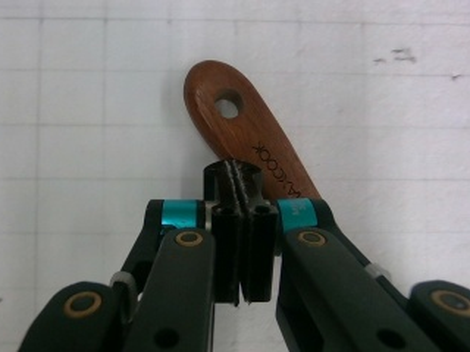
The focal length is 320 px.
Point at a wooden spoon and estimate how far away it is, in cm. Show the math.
Location: (246, 137)
Opposite edges: (220, 156), (275, 120)
Span in the image = sqrt((275 - 220)^2 + (156 - 120)^2) = 66 px
Real span: about 2.0 cm
Distance from the camera = focal length * real span / span in the image = 320 * 2.0 / 66 = 9.7 cm
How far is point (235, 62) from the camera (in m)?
0.118
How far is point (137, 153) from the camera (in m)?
0.116
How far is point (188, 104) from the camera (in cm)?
11.2
